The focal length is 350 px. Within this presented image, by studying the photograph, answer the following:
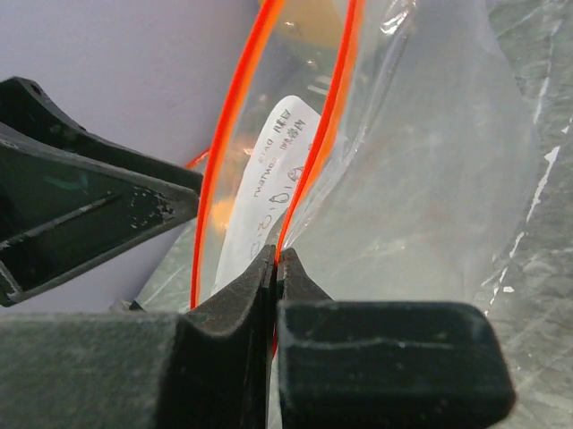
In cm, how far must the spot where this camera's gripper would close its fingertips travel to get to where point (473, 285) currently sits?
28.0

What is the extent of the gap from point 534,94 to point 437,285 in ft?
0.900

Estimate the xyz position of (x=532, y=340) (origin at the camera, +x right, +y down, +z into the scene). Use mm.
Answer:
(209, 113, 305)

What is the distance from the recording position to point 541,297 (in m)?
0.318

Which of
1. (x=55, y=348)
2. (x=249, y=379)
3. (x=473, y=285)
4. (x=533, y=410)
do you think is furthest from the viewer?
(x=473, y=285)

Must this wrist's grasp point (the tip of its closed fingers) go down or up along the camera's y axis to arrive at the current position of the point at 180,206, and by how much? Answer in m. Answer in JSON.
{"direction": "up", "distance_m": 0.019}

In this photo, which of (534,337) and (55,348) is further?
(534,337)

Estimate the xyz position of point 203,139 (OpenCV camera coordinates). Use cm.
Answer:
(-17.1, -13.8, 67.4)

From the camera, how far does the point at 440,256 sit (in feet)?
1.262

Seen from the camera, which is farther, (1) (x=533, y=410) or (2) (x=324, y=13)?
(2) (x=324, y=13)

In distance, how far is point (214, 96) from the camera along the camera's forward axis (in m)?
0.667

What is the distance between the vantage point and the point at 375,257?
1.393ft

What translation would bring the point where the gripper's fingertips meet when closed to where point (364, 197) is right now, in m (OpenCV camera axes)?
(0.101, -0.037, 0.332)

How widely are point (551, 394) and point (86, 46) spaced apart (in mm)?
678

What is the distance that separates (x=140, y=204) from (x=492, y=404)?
0.156m

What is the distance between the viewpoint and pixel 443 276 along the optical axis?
372 millimetres

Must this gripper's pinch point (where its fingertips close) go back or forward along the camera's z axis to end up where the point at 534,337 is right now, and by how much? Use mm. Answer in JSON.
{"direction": "forward", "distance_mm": 155}

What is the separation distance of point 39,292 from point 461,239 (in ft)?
1.233

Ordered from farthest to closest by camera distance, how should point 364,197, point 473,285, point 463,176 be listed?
1. point 364,197
2. point 463,176
3. point 473,285

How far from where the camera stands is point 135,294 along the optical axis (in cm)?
65.8

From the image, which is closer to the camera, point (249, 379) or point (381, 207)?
point (249, 379)

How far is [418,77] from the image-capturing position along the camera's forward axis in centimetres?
50.8

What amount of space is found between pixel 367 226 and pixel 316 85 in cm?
31.3

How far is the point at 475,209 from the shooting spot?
1.293ft

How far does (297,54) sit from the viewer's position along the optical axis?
25.80 inches

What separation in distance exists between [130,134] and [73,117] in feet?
0.277

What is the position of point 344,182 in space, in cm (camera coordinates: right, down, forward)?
(7.3, -4.2, 50.6)
